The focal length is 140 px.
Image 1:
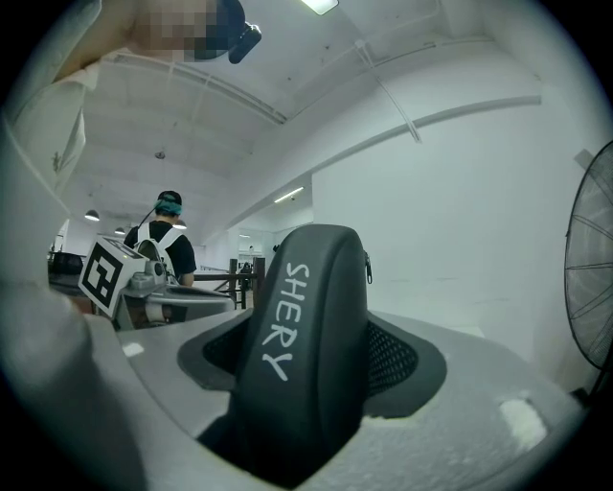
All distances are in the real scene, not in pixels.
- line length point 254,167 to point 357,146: 203.2 cm
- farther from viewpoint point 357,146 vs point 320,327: point 357,146
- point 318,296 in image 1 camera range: 7.7 cm
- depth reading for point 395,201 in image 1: 86.4 cm
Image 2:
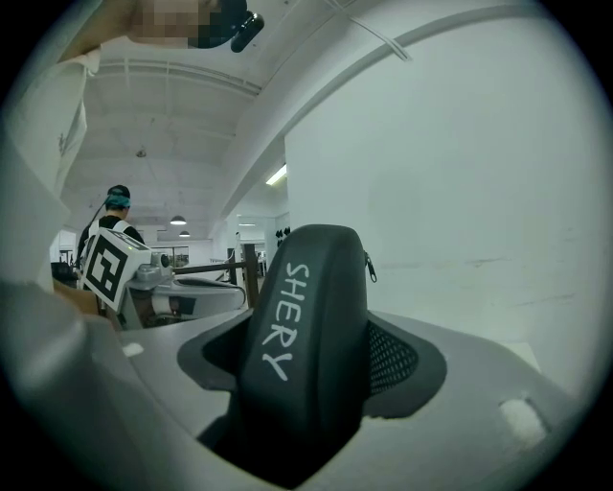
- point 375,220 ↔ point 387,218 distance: 5.4 cm
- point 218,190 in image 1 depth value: 399.5 cm
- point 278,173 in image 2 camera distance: 299.8 cm
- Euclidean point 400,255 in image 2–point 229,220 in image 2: 432.0 cm
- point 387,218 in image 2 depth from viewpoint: 52.3 cm
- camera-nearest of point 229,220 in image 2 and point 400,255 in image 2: point 400,255 in image 2
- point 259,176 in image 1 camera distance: 217.0 cm
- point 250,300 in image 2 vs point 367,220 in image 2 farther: point 250,300 in image 2
